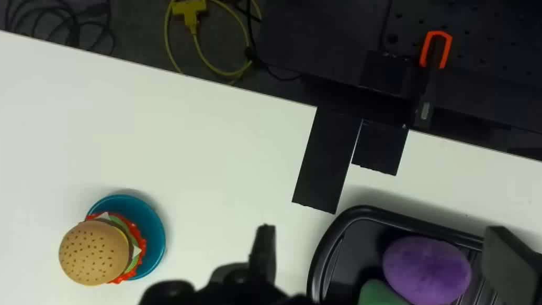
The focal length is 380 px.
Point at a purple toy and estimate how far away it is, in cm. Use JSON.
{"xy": [426, 265], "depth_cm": 36.2}
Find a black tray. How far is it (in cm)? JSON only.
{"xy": [365, 227], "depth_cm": 41.9}
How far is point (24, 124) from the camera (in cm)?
45.0
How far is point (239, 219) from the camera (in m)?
0.44
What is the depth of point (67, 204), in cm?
45.5
